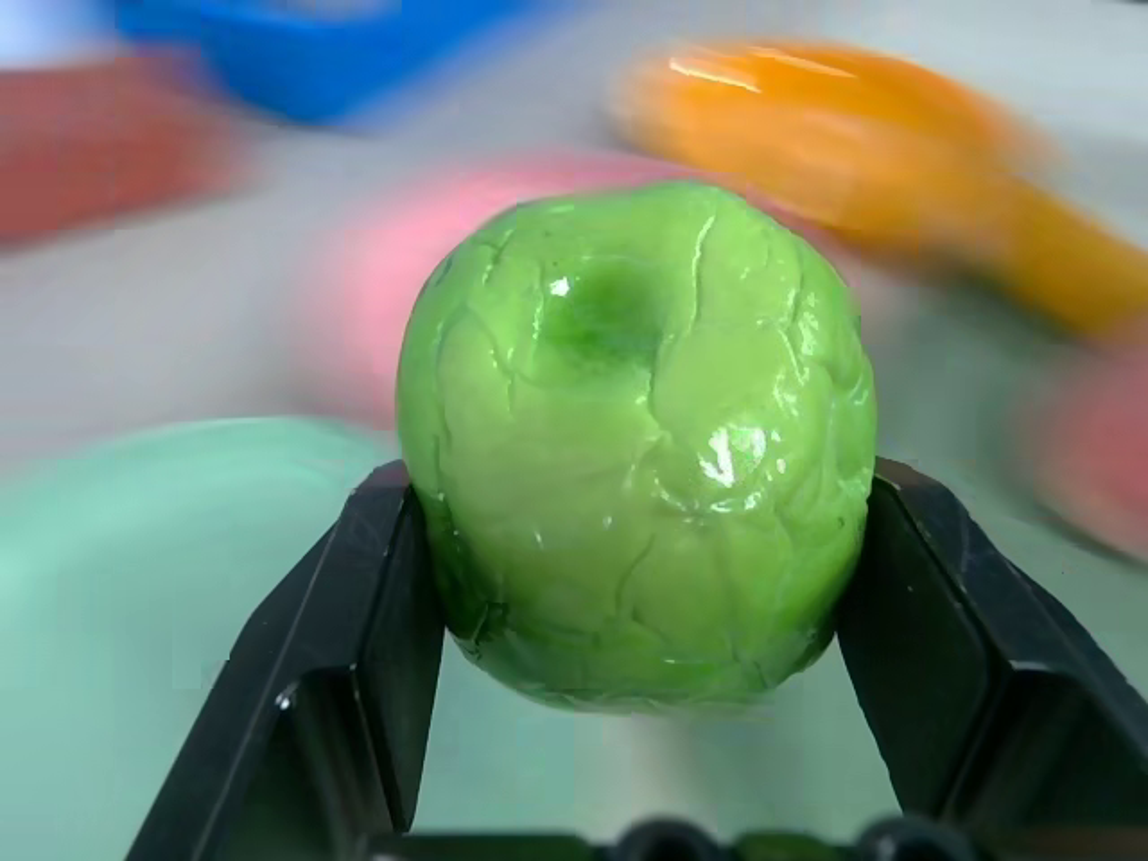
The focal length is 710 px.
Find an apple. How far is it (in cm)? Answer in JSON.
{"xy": [635, 402], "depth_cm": 6.7}
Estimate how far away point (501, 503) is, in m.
0.07
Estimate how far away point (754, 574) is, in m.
0.07
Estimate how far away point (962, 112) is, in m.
0.39
